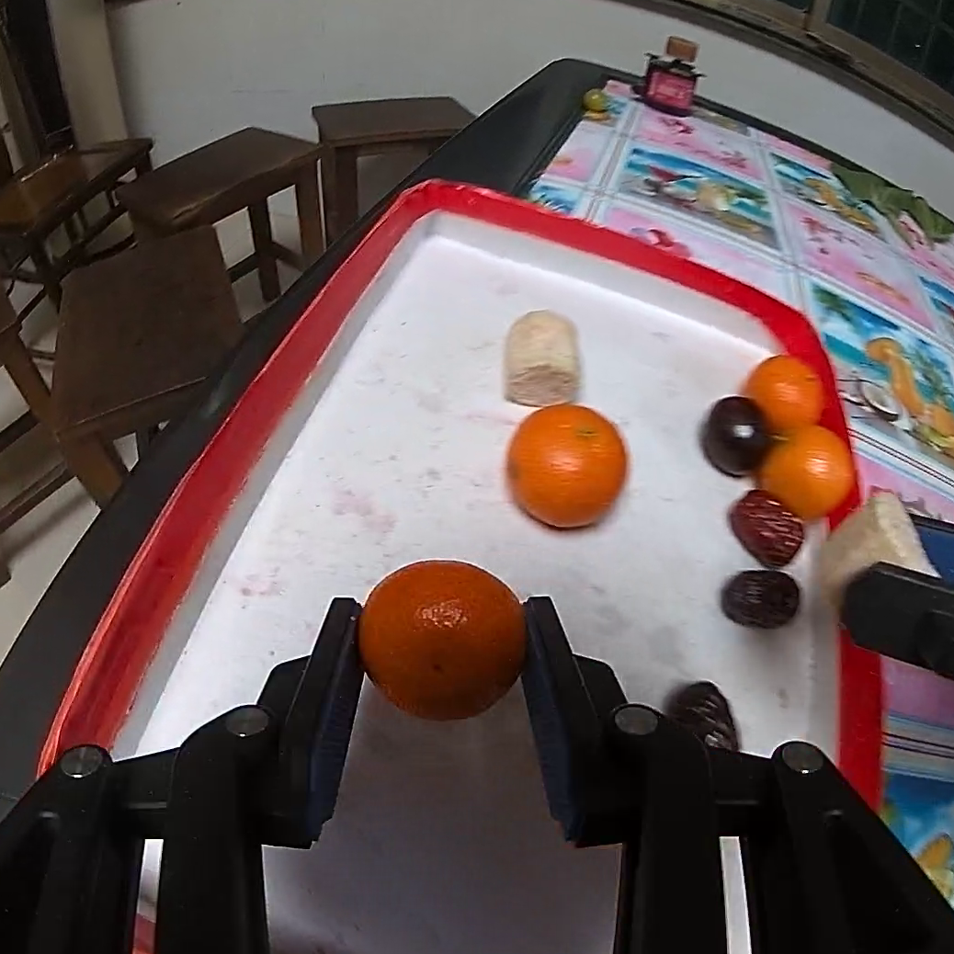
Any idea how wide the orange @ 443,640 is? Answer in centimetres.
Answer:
3.2 centimetres or so.
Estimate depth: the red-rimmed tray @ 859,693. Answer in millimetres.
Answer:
Looks like 129 millimetres.
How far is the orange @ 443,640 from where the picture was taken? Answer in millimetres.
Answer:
It's 99 millimetres away.
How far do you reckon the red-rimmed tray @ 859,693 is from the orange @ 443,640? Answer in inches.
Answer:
Around 5.4 inches, point to point.
